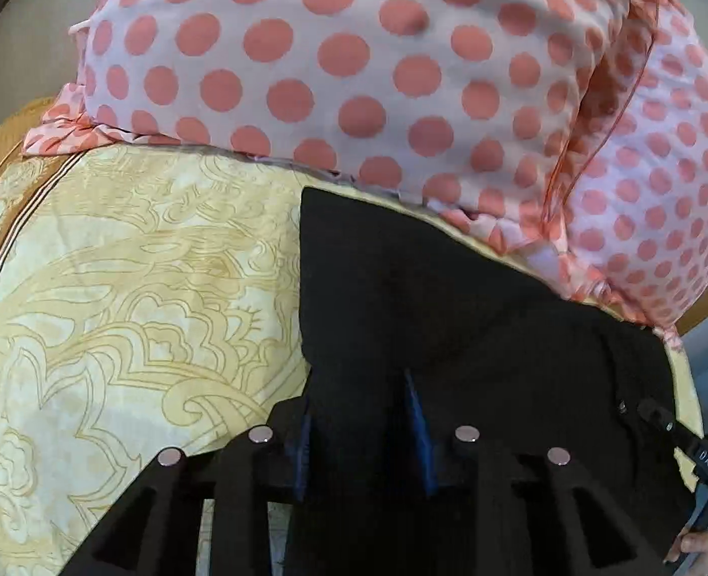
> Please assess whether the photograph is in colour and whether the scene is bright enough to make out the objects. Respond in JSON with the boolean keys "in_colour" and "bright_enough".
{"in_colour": true, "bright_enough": true}
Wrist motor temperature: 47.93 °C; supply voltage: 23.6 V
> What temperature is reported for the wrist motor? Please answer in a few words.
47.93 °C
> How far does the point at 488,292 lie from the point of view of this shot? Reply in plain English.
The depth is 0.142 m.
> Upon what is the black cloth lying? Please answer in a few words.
A yellow patterned bed covering
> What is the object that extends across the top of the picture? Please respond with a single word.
Pillow
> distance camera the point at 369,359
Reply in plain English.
I'd estimate 0.105 m.
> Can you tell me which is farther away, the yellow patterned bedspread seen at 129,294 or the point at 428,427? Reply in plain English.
The yellow patterned bedspread seen at 129,294 sits farther back.
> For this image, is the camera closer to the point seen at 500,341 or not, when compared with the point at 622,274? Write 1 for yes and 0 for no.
1
